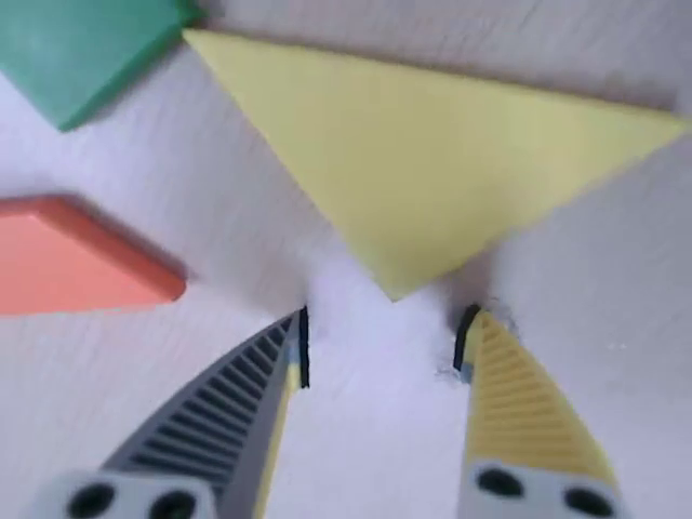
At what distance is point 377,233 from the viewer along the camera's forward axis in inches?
4.40

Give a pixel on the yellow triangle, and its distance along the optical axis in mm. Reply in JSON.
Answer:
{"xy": [433, 150], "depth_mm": 103}

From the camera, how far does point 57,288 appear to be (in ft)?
0.40

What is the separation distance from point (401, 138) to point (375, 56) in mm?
17

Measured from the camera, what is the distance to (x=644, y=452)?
14.4 centimetres

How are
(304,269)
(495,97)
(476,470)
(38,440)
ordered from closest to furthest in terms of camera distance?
(476,470) < (495,97) < (304,269) < (38,440)

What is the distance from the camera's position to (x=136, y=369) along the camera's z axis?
135 millimetres

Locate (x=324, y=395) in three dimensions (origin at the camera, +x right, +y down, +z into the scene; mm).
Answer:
(-3, 40, 140)

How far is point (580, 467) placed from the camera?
0.254ft

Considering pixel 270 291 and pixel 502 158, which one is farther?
pixel 270 291

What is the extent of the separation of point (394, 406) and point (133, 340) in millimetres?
74

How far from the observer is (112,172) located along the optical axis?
112mm

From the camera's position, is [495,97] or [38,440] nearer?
[495,97]

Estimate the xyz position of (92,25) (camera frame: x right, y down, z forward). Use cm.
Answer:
(-4.5, -4.3, 9.3)

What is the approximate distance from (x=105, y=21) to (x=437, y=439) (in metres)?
0.13

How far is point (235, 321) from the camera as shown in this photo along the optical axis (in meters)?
0.13

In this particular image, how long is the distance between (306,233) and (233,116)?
0.03 m

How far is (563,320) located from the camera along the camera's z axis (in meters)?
0.12
